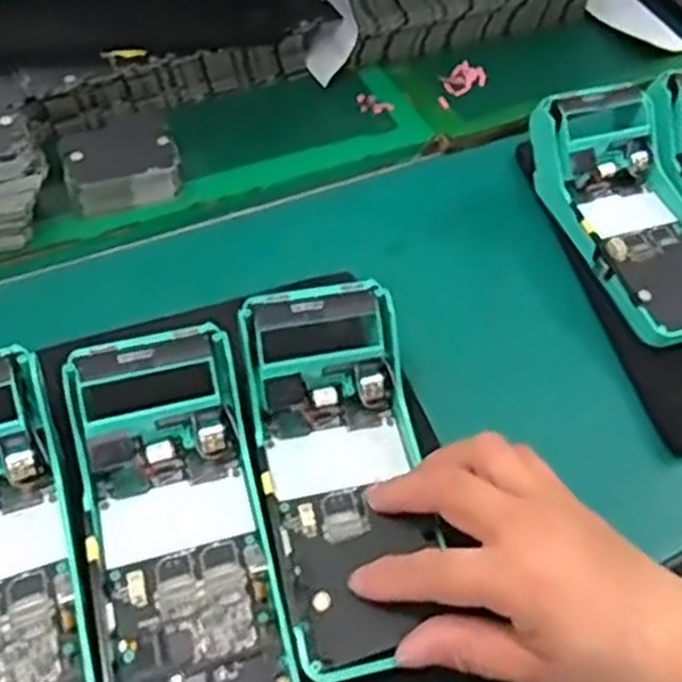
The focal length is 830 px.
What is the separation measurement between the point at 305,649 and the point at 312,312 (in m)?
0.146

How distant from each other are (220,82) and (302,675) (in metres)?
0.403

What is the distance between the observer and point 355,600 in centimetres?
37.0

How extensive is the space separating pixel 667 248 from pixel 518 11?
0.242m

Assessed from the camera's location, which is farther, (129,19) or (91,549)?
(129,19)

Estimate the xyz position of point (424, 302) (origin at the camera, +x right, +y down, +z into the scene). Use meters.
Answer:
(0.051, -0.025, 0.507)

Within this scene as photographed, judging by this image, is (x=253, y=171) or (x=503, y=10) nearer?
(x=253, y=171)

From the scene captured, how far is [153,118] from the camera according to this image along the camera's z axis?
53.0 centimetres

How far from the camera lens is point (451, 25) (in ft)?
2.017

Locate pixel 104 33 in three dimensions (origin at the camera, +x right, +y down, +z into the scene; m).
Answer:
(-0.169, -0.219, 0.570)

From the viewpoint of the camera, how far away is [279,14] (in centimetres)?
57.7

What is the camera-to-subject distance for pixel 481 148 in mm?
579

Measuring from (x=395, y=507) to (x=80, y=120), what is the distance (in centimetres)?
34.4

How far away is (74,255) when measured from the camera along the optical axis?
1.623 feet

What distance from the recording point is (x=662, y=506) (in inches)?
17.41

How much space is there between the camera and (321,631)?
36.6 cm

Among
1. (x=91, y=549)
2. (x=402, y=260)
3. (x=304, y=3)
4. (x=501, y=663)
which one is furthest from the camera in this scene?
(x=304, y=3)

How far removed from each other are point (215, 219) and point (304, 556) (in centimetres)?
22.3

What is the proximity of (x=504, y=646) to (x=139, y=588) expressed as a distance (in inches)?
6.09

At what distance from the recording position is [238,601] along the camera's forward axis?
377 mm

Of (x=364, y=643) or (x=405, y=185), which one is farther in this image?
(x=405, y=185)

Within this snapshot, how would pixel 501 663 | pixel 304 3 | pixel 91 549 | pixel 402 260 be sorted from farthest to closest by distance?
1. pixel 304 3
2. pixel 402 260
3. pixel 91 549
4. pixel 501 663

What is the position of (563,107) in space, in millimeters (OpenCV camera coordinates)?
(140, -147, 508)
